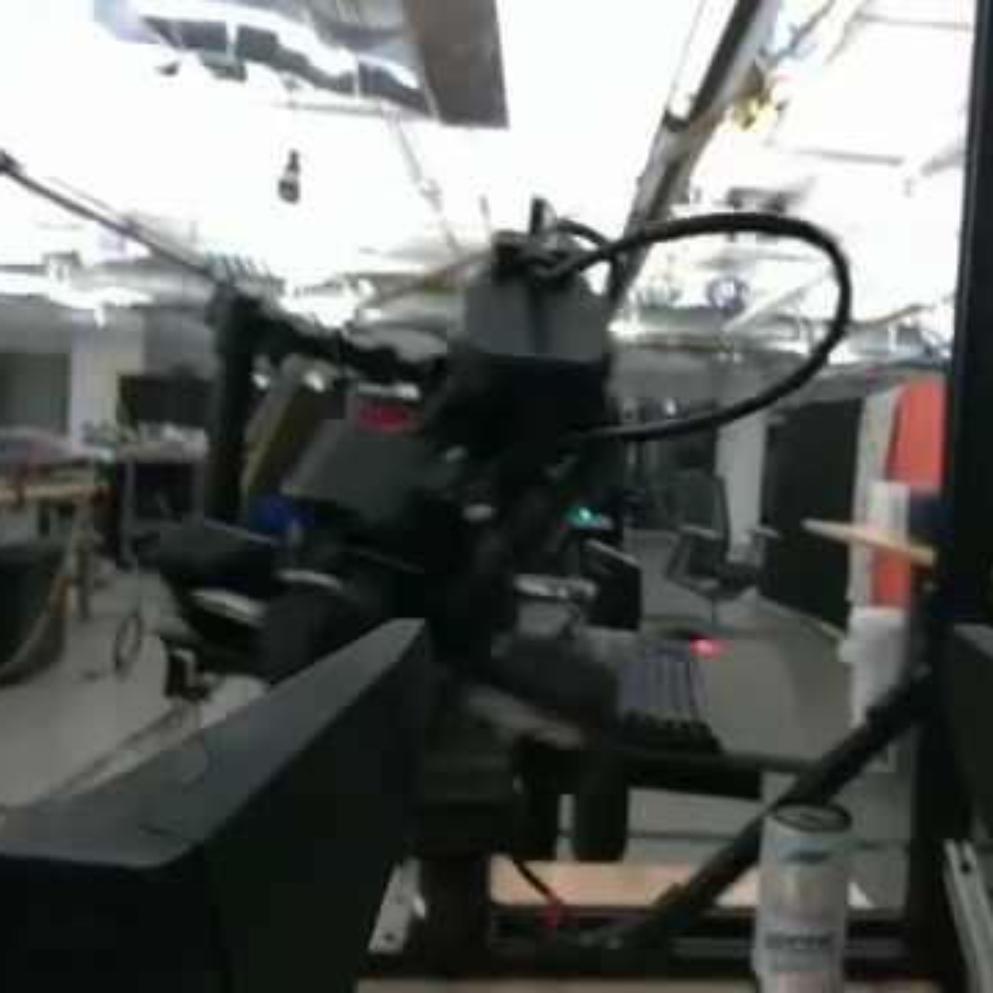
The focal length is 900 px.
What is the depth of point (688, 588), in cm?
519.0
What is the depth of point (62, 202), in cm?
450.9
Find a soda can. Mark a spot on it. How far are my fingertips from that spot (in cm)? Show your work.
Where the fingertips would meet: pixel (692, 661), depth ≈ 11.0 cm
Soda can: pixel (806, 828), depth ≈ 56.1 cm
Ahead = object depth − fingertip depth = 56.1 − 11.0 = 45.1 cm
Right of the fingertips ≈ 11.4 cm
Down from the fingertips ≈ 18.5 cm
Total distance = √(ahead² + right² + down²) = √(45.1² + 11.4² + 18.5²) = 50.1 cm
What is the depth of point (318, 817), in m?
0.074
